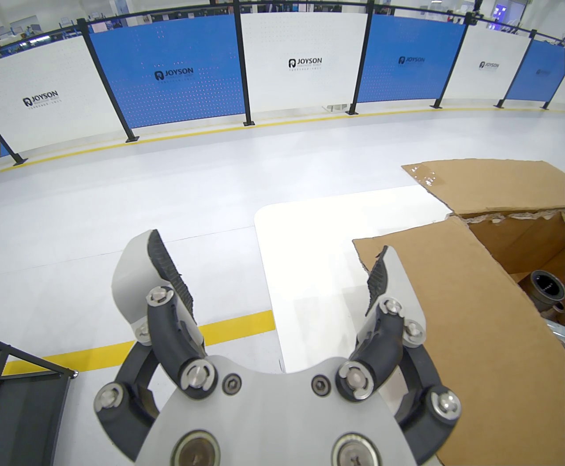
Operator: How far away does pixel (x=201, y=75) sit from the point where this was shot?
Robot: That's 2.20 meters.
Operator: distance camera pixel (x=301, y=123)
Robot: 2.61 meters.
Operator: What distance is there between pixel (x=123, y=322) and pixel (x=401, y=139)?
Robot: That's roughly 2.94 meters.
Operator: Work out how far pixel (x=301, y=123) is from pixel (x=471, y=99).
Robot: ~3.10 meters
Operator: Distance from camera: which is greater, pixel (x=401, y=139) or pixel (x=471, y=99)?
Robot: Pixel (x=471, y=99) is the farther one.
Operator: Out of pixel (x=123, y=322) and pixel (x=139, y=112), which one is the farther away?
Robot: Looks like pixel (x=139, y=112).
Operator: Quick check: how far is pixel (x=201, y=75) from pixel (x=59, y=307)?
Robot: 2.44 meters or so.
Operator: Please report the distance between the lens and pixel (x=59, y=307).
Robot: Somewhere near 1.04 meters.
